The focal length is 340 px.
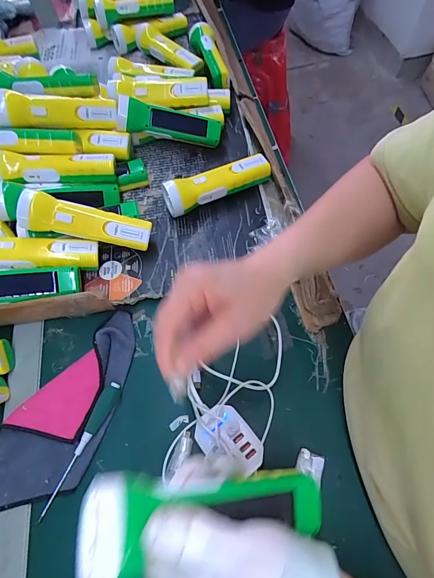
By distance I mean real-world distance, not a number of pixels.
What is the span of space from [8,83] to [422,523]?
734 mm

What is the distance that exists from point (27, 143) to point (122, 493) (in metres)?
0.48

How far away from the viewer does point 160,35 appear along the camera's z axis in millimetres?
712

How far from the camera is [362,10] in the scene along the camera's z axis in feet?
6.41

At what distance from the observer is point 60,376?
0.42 meters

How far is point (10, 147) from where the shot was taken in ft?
1.61

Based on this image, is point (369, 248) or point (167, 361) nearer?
point (167, 361)

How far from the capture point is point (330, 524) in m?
0.34

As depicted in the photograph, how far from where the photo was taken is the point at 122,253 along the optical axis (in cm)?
49.8

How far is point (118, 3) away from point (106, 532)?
2.941ft

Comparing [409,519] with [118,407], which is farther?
[118,407]

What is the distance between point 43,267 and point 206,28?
22.64 inches

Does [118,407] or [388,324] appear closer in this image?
[388,324]

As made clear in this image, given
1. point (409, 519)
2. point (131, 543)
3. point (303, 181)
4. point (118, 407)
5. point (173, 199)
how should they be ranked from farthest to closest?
point (303, 181), point (173, 199), point (118, 407), point (409, 519), point (131, 543)

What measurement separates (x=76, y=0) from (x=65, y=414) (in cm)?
86.0

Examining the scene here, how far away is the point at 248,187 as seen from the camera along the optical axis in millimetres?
532

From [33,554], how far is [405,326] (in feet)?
1.35

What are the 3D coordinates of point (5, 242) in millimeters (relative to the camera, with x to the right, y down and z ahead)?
(-272, -60, 441)

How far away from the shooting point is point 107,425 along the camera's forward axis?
1.295 feet

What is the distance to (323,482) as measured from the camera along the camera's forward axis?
0.35 meters

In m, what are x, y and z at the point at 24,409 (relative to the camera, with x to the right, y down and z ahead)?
(-0.224, 0.141, 0.400)

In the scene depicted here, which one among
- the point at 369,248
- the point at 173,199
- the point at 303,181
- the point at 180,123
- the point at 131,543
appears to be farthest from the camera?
the point at 303,181

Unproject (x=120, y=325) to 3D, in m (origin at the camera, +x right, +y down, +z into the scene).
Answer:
(-0.123, 0.047, 0.439)
